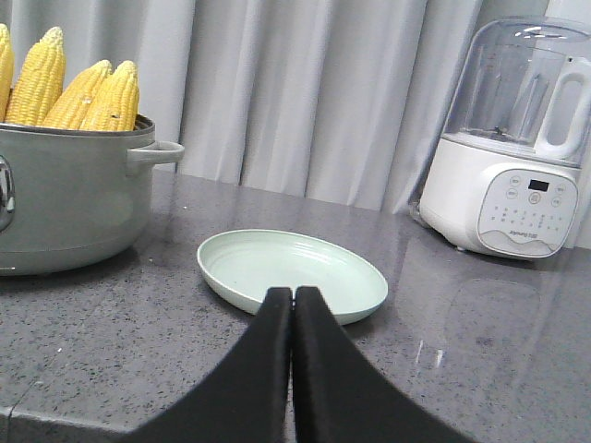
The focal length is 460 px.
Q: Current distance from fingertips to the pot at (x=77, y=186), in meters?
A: 0.318
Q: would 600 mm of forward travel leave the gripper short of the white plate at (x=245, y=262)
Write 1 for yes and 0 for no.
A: 0
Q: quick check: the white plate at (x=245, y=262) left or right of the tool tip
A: left
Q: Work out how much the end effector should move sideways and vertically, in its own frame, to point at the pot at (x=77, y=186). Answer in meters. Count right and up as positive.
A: [-0.177, -0.049]
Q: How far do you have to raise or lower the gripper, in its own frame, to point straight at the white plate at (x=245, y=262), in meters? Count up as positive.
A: -0.169
